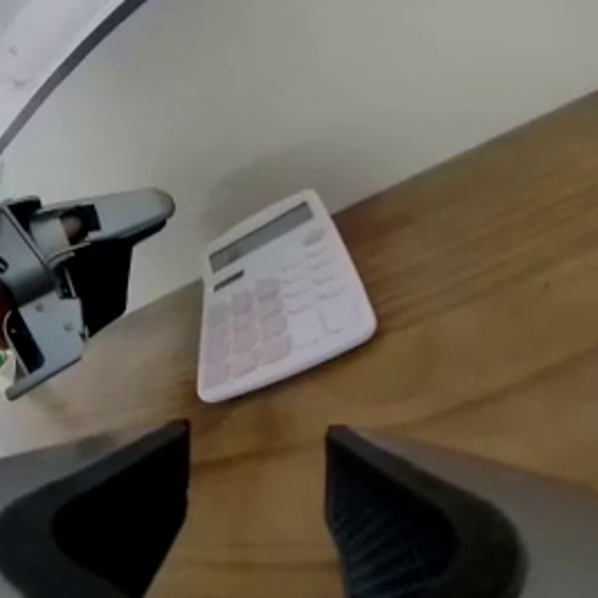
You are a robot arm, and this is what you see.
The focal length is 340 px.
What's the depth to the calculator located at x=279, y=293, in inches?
approximately 9.0 inches
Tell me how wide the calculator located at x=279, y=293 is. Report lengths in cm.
approximately 12.1 centimeters
